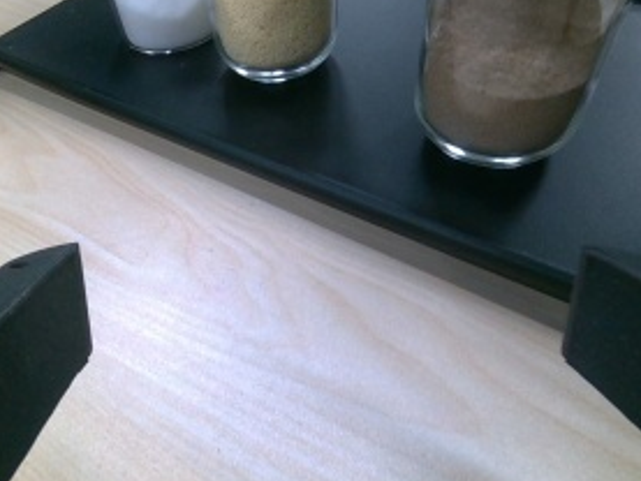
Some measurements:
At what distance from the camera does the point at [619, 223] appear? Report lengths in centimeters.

Its depth is about 16.3 centimeters.

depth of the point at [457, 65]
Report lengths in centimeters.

It's roughly 15.1 centimeters from the lens.

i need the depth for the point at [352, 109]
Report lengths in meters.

Roughly 0.207 meters from the viewpoint.

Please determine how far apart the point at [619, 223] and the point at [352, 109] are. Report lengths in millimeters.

Straight line: 102 millimeters.

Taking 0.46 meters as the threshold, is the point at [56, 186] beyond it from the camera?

nope

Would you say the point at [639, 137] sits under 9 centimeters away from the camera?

nope

